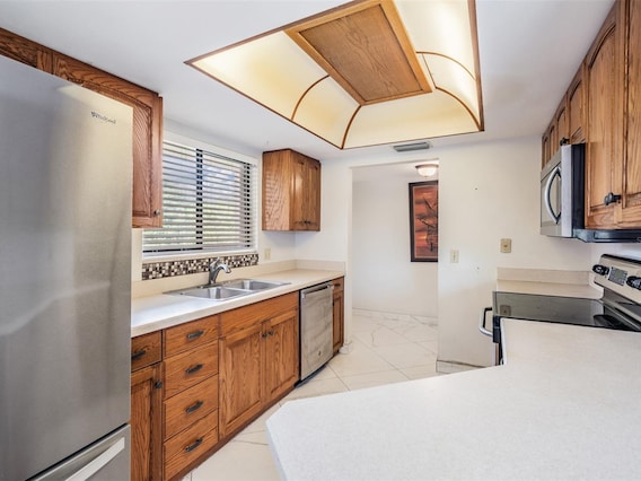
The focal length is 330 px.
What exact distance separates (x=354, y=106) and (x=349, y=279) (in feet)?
5.84

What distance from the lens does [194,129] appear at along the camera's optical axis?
2512 millimetres

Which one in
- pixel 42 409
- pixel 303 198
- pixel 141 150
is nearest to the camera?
pixel 42 409

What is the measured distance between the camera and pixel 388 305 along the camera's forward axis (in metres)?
5.05

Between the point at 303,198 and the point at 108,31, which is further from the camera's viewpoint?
the point at 303,198

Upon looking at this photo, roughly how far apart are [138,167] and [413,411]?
1777mm

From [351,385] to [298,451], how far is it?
7.92ft

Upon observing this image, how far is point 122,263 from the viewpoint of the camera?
124 cm

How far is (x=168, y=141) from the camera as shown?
7.56 feet

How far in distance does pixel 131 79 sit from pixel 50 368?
1444 mm

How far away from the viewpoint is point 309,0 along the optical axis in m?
1.15

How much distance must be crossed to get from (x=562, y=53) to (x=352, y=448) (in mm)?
1813

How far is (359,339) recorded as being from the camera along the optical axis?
4.08 metres

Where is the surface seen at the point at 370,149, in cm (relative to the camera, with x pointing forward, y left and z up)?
(316, -48, 88)

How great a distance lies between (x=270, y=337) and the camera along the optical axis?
239 cm

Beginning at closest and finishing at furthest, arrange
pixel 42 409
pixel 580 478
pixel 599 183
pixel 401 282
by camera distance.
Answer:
pixel 580 478 → pixel 42 409 → pixel 599 183 → pixel 401 282

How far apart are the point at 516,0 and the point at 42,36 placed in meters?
1.83

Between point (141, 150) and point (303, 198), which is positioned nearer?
point (141, 150)

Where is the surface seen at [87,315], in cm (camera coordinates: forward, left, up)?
(112, 81, -26)

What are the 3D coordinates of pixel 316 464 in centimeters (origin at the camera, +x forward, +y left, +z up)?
(57, 1, -39)

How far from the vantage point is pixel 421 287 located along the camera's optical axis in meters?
4.83

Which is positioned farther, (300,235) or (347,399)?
(300,235)

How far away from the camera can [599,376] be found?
36.8 inches
